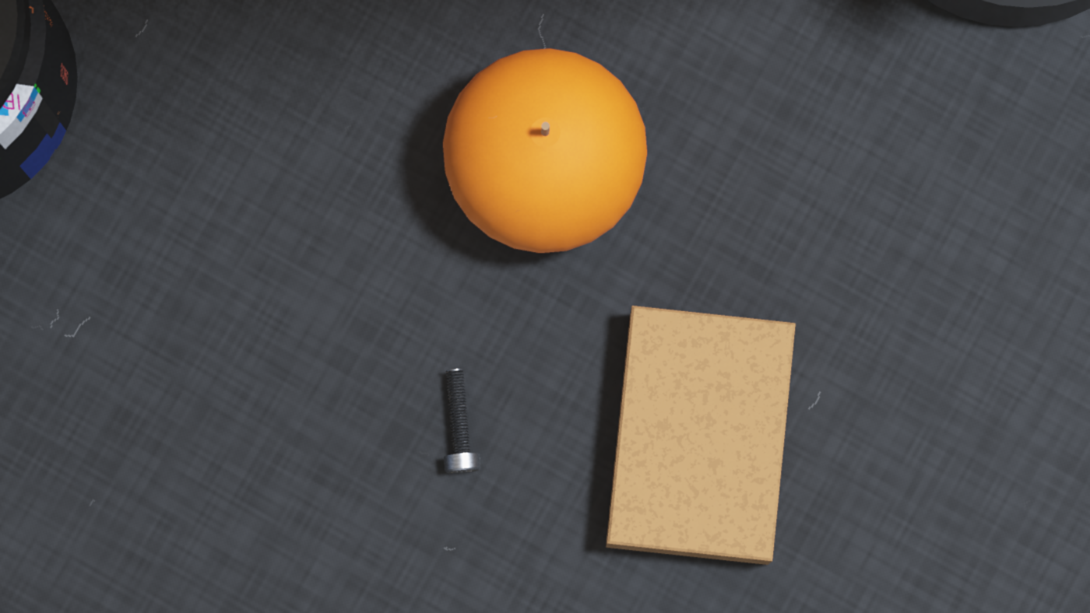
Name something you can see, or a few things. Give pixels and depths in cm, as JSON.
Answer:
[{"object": "box", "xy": [701, 435], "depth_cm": 100.8}]

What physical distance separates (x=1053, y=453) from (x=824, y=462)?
73 millimetres

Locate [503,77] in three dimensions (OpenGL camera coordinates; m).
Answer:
(-0.013, 0.071, -0.992)

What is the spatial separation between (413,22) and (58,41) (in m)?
0.120

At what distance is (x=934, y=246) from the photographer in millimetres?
1037

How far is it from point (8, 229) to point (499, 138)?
0.170 metres

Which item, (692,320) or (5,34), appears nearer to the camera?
(5,34)

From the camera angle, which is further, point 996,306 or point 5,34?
point 996,306

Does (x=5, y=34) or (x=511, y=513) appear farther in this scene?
(x=511, y=513)

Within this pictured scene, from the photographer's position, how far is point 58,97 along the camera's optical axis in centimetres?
100.6

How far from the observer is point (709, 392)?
1009 millimetres

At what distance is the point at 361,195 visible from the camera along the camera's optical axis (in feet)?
3.406

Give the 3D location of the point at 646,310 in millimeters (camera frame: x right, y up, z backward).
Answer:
(32, -1, -1013)

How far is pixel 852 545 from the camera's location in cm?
102.3

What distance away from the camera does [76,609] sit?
1.019 m

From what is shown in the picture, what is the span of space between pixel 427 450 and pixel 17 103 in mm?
173

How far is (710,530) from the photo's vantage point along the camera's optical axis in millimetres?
1003

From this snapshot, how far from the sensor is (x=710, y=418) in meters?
1.008
